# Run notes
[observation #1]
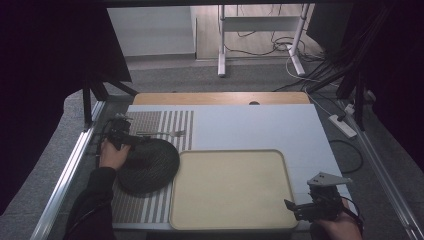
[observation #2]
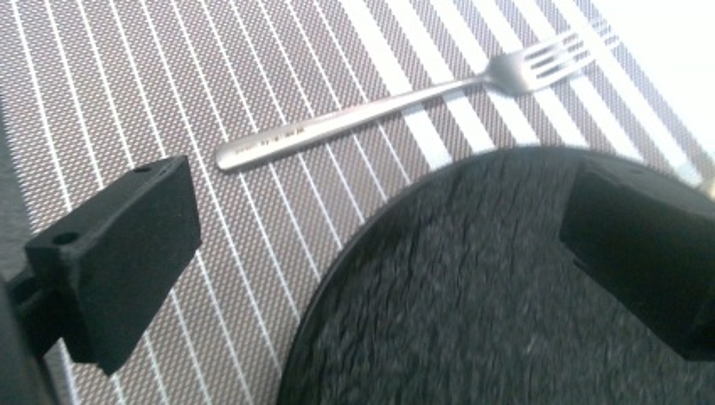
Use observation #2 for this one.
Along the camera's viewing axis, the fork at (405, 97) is 171 mm out.
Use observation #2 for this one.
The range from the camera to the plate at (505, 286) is 136 mm.
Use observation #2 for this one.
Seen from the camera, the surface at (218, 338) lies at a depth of 130 mm.
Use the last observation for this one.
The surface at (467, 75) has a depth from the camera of 180 mm.
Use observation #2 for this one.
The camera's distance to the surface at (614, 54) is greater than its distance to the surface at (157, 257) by 123 mm.
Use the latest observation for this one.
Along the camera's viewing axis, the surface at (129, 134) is 150 mm out.
